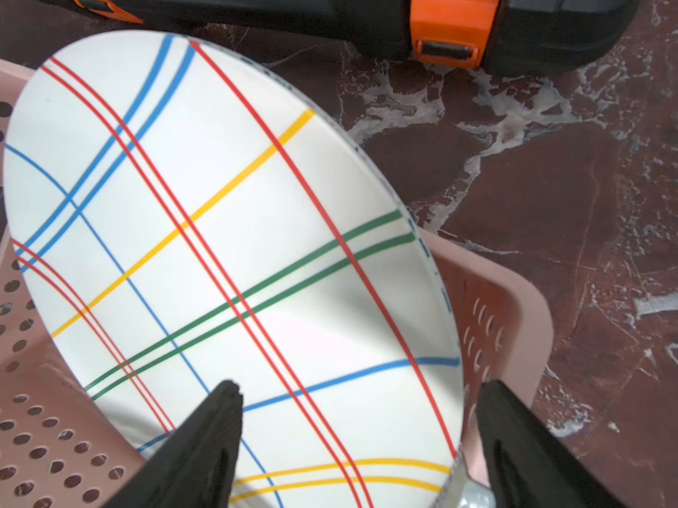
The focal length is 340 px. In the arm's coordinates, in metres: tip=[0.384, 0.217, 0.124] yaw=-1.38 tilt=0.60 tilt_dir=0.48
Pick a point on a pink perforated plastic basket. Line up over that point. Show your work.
Pink perforated plastic basket: at (5, 438)
Where the gripper would land: (373, 366)
Error right in the picture ≈ -0.236 m
Error up in the picture ≈ -0.073 m
Picture right, in the arm's axes = (cos(yaw), sin(yaw)) = (cos(-1.38), sin(-1.38)) = (0.190, -0.982)
Picture up, in the arm's axes = (-sin(yaw), cos(yaw)) = (0.982, 0.190)
Move = error right * picture right + error up * picture up = -0.236 * (0.190, -0.982) + (-0.073) * (0.982, 0.190) = (-0.117, 0.218) m
Goal = tip + move = (0.384, 0.217) + (-0.117, 0.218) = (0.267, 0.435) m
Length of the move = sqrt((-0.117)^2 + 0.218^2) = 0.247 m
Lined up before the move (within 0.02 m)? 0.247 >= 0.02, so no
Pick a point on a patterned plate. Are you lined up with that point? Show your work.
Patterned plate: at (218, 244)
Where the gripper would land: (373, 366)
Error right in the picture ≈ -0.062 m
Error up in the picture ≈ 0.039 m
Picture right, in the arm's axes = (cos(yaw), sin(yaw)) = (cos(-1.38), sin(-1.38)) = (0.190, -0.982)
Picture up, in the arm's axes = (-sin(yaw), cos(yaw)) = (0.982, 0.190)
Move = error right * picture right + error up * picture up = -0.062 * (0.190, -0.982) + 0.039 * (0.982, 0.190) = (0.027, 0.068) m
Goal = tip + move = (0.384, 0.217) + (0.027, 0.068) = (0.411, 0.285) m
Length of the move = sqrt(0.027^2 + 0.068^2) = 0.073 m
Lined up (within 0.02 m)? 0.073 >= 0.02, so no
